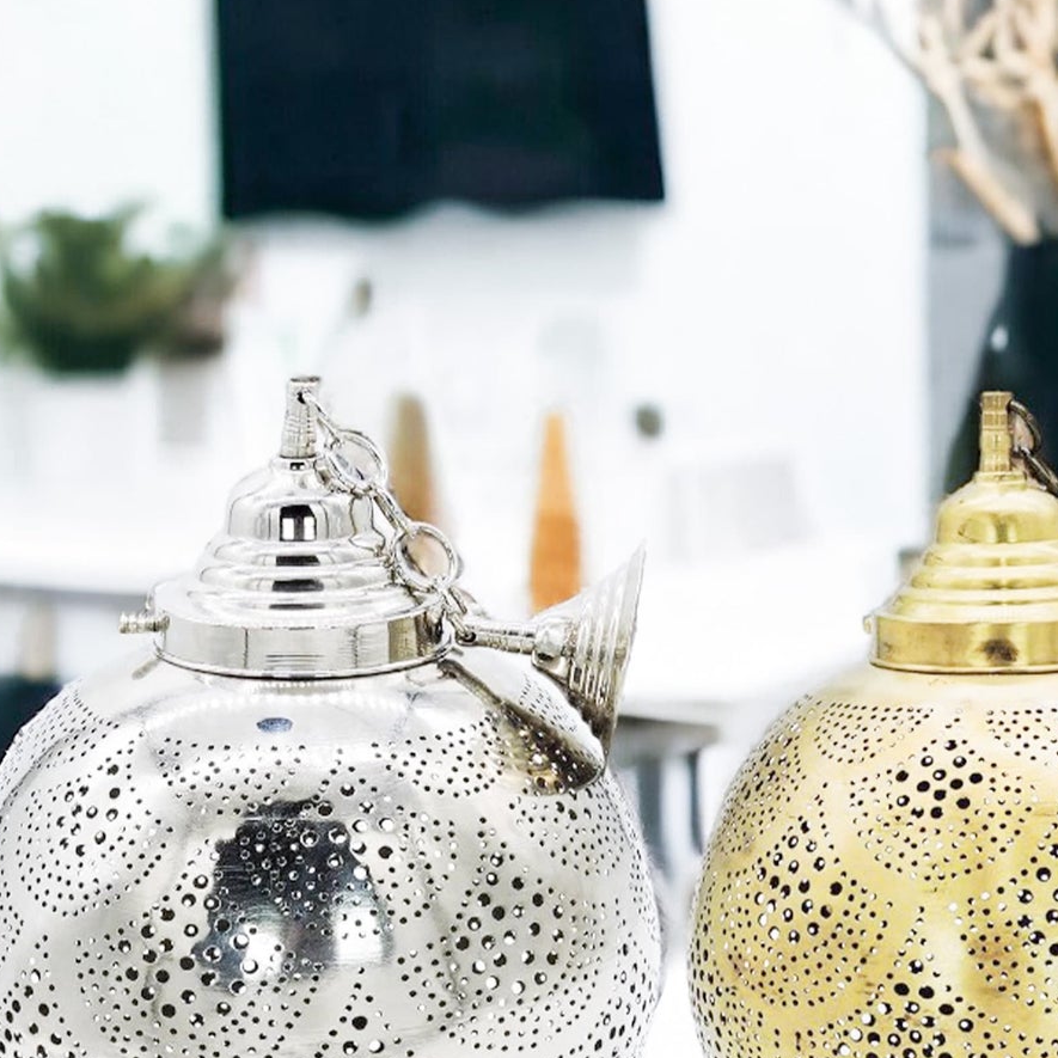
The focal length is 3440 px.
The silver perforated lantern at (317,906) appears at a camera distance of 939 millimetres.
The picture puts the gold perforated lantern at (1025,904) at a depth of 947 millimetres.
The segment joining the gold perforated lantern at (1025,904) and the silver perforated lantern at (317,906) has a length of 194 millimetres.
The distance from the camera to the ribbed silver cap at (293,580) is 981 millimetres.
